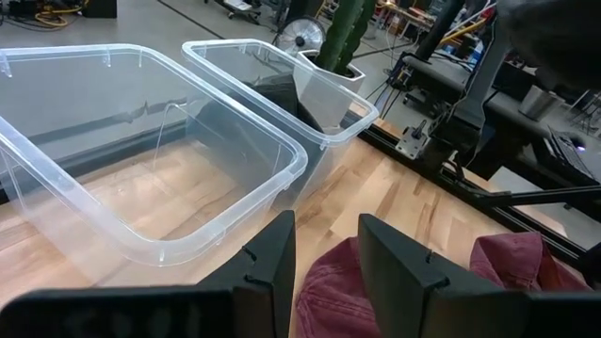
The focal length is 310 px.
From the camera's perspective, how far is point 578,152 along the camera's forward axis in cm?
100.9

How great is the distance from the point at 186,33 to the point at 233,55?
3289 mm

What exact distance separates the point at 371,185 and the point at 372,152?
137 millimetres

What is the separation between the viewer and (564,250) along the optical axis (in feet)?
2.07

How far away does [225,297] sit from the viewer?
0.115ft

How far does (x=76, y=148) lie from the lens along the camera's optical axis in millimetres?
365

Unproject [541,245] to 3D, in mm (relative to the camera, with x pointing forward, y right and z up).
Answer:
(463, 373, -118)

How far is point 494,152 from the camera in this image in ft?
3.06

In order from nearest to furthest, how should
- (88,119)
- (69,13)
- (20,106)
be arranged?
(20,106)
(88,119)
(69,13)

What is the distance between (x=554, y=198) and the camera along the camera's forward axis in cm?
61.1

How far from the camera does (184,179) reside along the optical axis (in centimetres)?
43.1

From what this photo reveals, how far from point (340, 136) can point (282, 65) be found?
0.22 m

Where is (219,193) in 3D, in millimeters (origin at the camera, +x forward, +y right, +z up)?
(434, -114, -35)

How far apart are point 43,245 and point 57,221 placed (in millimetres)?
28

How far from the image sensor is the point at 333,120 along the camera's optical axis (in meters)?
0.52

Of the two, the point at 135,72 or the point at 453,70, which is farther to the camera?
the point at 453,70

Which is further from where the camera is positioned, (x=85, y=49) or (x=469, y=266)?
(x=469, y=266)

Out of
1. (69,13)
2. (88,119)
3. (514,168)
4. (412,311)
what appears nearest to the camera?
(412,311)

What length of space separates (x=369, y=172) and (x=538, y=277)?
329 mm

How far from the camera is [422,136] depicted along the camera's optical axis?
30.34 inches

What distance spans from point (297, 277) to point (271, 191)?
0.563 ft

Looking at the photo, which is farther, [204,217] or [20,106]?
[204,217]

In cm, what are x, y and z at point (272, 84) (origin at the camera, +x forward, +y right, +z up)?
(49.8, -4.5, 13.8)
